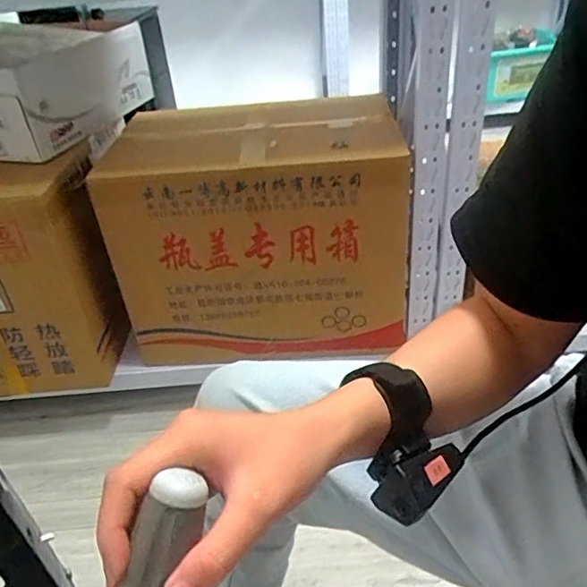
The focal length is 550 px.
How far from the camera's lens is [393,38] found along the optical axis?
112.7cm

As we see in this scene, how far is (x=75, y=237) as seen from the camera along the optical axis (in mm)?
1136

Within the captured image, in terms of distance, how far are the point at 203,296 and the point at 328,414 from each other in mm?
853

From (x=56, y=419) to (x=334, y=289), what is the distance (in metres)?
0.774

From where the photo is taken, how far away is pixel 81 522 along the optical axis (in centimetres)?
112.2

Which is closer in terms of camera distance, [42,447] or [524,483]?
[524,483]

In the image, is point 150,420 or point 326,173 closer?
point 326,173

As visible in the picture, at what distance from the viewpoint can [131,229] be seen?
1.060 m

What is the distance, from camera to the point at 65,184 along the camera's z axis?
1.126 m

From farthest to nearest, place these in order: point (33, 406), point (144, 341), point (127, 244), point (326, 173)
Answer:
point (33, 406)
point (144, 341)
point (127, 244)
point (326, 173)

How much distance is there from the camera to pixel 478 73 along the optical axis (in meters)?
0.855

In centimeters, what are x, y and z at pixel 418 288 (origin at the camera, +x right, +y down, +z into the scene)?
(25.7, -1.0, 112.0)

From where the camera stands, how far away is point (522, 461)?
45.9 cm

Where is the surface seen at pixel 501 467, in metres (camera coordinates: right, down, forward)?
(0.177, 0.148, 0.464)

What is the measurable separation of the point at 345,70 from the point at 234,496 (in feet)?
7.913

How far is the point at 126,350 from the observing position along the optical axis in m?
1.276

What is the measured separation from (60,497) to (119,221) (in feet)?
2.034

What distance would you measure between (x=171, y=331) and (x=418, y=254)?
0.560 m

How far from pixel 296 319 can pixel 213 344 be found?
0.210m

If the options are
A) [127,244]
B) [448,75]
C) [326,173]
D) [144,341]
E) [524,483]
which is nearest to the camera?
[524,483]

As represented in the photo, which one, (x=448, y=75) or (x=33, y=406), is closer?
(x=448, y=75)

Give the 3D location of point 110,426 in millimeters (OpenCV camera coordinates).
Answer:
(-443, 322, 1321)

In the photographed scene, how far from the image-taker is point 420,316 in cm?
116.0
